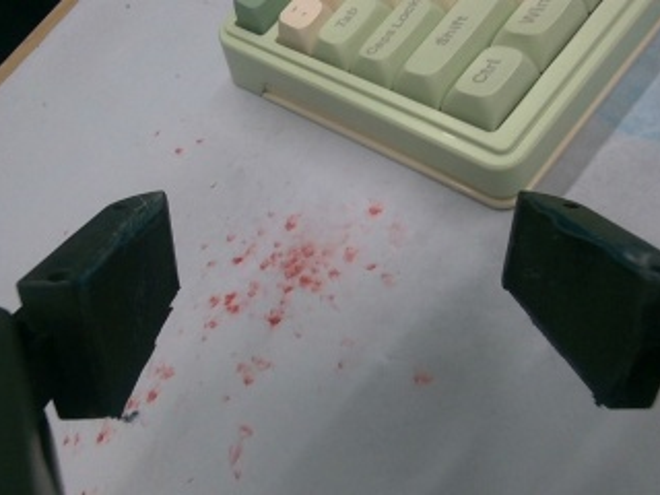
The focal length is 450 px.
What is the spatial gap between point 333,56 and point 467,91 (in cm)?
5.3

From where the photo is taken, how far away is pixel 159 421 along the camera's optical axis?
0.492 feet

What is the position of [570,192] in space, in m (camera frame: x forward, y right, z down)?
(0.131, 0.070, -0.016)

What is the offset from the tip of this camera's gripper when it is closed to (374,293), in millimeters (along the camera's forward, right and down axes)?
(34, 12, 19)

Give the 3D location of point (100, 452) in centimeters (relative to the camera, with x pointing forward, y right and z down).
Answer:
(15.3, -8.1, 7.2)

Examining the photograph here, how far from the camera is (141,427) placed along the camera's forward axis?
0.497 feet

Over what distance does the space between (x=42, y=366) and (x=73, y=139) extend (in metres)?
0.231

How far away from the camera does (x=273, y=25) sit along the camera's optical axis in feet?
0.576

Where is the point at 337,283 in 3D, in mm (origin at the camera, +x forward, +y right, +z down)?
(148, 2, 12)

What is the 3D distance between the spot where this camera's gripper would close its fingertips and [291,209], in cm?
6.4

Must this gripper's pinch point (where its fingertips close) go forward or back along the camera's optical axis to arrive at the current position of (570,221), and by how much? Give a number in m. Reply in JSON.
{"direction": "back", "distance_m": 0.024}

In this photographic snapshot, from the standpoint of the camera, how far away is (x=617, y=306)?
0.073 meters

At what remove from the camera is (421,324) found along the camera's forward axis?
0.131 meters

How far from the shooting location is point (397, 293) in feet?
0.454

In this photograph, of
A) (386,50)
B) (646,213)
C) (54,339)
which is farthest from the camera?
(386,50)

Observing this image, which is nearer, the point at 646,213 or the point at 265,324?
the point at 646,213

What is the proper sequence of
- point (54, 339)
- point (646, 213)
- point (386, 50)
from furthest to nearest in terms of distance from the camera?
point (386, 50) → point (646, 213) → point (54, 339)

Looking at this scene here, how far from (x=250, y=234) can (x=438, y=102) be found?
0.271ft

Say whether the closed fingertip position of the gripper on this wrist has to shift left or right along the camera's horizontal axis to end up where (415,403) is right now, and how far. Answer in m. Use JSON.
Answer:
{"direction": "right", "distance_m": 0.021}

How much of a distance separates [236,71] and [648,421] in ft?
0.633

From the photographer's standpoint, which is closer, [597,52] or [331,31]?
[597,52]

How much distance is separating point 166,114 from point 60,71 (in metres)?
0.136

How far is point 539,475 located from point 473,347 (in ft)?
0.109

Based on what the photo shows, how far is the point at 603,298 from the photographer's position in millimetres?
76

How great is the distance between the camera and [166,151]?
0.216 m

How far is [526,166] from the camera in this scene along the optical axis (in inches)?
4.90

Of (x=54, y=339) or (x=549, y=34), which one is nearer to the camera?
(x=54, y=339)
